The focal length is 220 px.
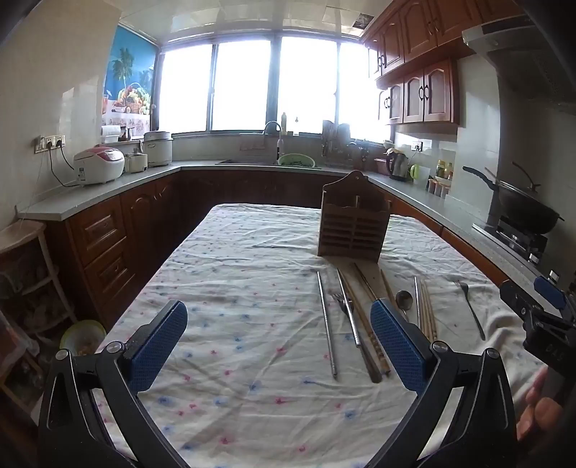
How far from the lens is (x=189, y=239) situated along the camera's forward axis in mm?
510

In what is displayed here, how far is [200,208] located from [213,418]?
5.381ft

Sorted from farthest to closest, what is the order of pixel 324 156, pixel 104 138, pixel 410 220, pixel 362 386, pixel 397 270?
pixel 324 156
pixel 104 138
pixel 410 220
pixel 397 270
pixel 362 386

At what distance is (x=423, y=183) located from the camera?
1.30m

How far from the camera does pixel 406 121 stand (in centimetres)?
129.3

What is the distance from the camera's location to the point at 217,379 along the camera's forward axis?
198 millimetres

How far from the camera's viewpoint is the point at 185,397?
17.0 cm

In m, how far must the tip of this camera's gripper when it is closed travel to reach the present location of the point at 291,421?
0.14

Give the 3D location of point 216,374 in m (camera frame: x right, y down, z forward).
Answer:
(-0.066, 0.152, 0.203)

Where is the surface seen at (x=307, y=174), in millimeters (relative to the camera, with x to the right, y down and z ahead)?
(213, -439, 1526)

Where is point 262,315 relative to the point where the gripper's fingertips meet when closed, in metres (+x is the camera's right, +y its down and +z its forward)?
(-0.020, 0.077, 0.170)

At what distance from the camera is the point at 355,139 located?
6.471ft

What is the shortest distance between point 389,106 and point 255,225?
1.75 metres

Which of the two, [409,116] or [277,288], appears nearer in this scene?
[277,288]

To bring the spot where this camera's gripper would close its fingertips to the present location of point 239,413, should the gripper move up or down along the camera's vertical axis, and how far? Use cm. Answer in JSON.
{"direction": "down", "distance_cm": 13.7}

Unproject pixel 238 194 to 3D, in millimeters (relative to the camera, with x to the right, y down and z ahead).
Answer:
(-287, -311, 1604)

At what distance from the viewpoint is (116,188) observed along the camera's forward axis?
0.86 metres

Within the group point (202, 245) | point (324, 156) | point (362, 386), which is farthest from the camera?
point (324, 156)

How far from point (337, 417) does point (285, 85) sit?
2.45m

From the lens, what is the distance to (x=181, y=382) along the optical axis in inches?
7.32

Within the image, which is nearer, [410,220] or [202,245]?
[202,245]

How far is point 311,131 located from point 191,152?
122.9 cm

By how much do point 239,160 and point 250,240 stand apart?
5.541 feet

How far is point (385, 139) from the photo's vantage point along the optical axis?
2002 mm

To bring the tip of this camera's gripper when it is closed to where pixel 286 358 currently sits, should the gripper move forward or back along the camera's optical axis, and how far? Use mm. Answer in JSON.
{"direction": "forward", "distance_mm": 103}

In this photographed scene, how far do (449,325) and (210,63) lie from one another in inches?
106.51

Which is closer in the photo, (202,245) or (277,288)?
(277,288)
